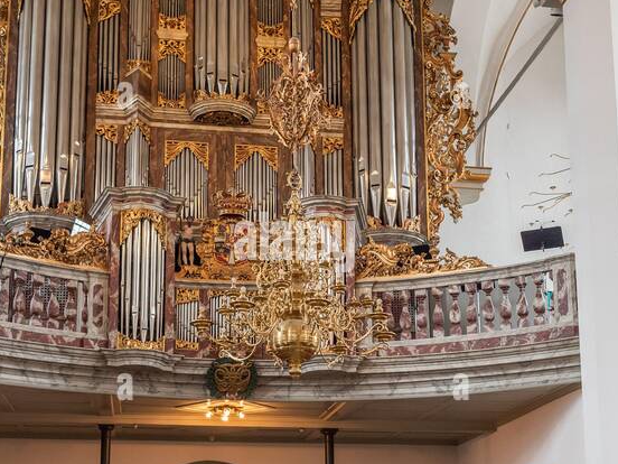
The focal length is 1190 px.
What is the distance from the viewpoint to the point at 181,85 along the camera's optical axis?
1471 cm

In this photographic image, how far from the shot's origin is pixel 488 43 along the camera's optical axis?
16945 millimetres

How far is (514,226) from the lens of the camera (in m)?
18.0

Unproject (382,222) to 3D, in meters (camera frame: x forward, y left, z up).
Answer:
(14.01, -0.86, 0.11)

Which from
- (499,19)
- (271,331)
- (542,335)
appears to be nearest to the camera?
(271,331)

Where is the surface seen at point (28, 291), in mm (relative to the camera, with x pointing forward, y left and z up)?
(11453, 2717, -583)

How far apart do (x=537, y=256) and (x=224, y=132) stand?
5.06 metres

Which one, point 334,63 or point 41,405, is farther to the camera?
point 334,63

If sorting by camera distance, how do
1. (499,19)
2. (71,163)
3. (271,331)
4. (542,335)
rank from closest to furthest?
(271,331) → (542,335) → (71,163) → (499,19)

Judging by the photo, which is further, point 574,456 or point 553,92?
point 553,92

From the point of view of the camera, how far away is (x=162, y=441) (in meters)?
15.1

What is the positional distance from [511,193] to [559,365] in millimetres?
6960

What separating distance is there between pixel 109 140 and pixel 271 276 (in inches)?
196

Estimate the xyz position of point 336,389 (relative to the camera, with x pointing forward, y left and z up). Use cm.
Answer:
(1241, -29, -166)

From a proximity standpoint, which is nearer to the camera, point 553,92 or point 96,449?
point 96,449

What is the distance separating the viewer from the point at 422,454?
1579 centimetres

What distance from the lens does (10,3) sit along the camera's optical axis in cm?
1461

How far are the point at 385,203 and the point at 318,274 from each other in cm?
432

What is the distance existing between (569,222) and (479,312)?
6200mm

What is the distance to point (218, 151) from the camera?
1432 cm

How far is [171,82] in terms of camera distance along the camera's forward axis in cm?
1472

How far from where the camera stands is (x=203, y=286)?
41.2ft

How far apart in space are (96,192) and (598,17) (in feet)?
19.6
